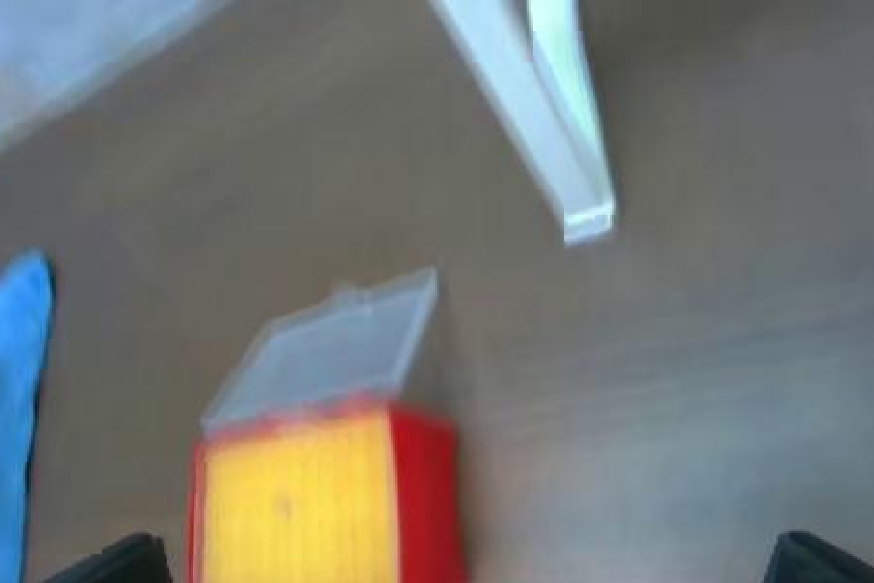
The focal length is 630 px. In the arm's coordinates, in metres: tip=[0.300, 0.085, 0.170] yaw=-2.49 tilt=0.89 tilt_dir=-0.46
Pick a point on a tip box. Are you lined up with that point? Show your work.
Tip box: at (328, 510)
Where the gripper would land if lowered vertically: (689, 538)
Error right in the picture: about -0.142 m
Error up in the picture: about 0.007 m
Picture right, in the arm's axes = (cos(yaw), sin(yaw)) = (cos(-2.49), sin(-2.49)) = (-0.795, -0.606)
Picture up, in the arm's axes = (-sin(yaw), cos(yaw)) = (0.606, -0.795)
Move = error right * picture right + error up * picture up = -0.142 * (-0.795, -0.606) + 0.007 * (0.606, -0.795) = (0.117, 0.080) m
New position = tip + move = (0.300, 0.085) + (0.117, 0.080) = (0.417, 0.165) m
Length of the move = sqrt(0.117^2 + 0.080^2) = 0.142 m
Lined up (within 0.02 m)? 0.142 >= 0.02, so no
